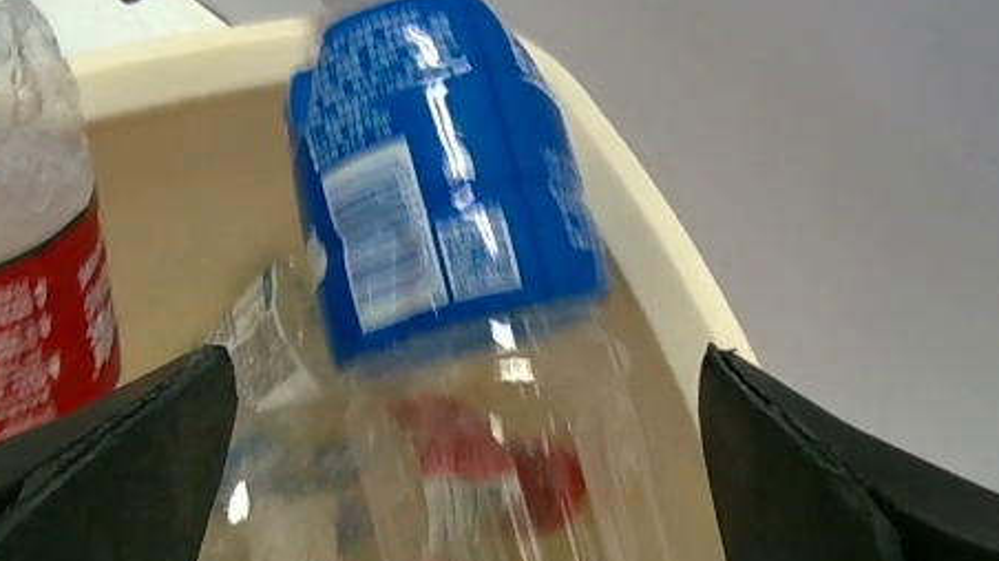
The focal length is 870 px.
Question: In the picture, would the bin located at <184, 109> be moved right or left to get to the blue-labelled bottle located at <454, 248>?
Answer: right

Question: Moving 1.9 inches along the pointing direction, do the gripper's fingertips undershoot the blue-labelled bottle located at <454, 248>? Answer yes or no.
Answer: no

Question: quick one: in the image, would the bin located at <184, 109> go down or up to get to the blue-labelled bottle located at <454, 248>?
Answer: down

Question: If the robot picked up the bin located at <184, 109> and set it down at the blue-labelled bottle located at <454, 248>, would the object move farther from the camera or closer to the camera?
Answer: closer

